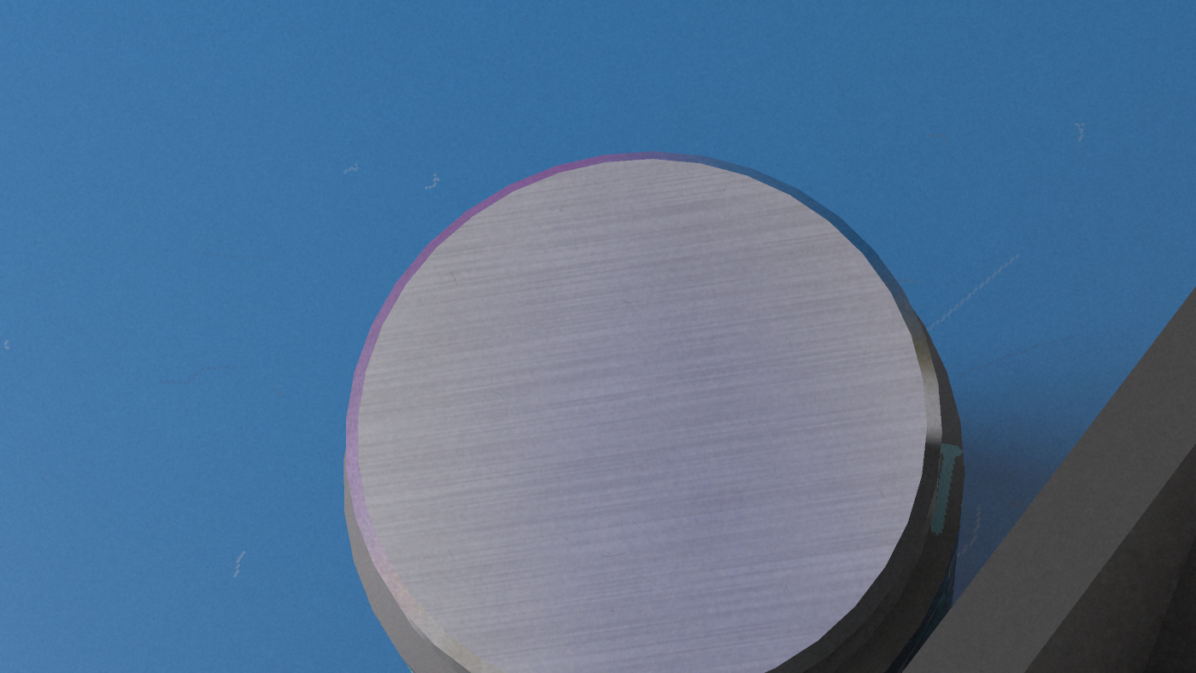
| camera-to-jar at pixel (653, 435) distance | 0.379 m. |
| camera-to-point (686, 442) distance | 0.378 m. |
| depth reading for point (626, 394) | 0.381 m. |
